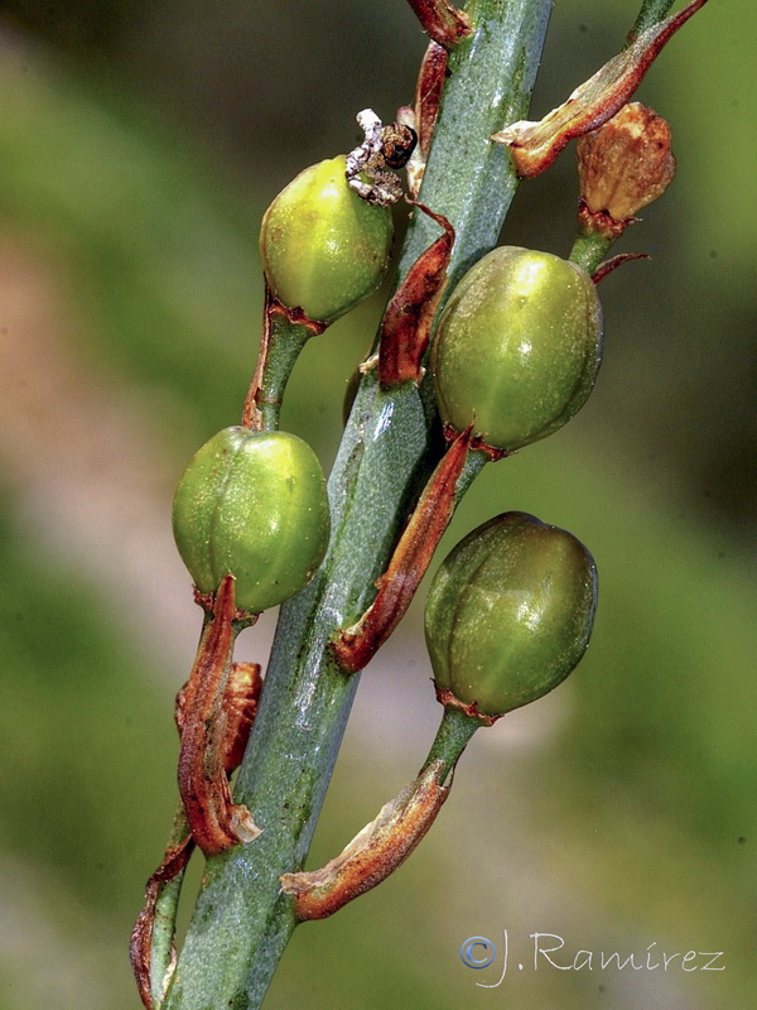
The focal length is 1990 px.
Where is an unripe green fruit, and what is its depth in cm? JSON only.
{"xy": [517, 347], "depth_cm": 10.8}
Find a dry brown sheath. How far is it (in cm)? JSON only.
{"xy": [211, 737], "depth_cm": 10.9}
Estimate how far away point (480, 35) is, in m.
0.113
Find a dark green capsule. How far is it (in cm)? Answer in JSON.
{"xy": [509, 614], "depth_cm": 11.1}
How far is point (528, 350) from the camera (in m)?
0.108
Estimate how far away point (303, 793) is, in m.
0.114
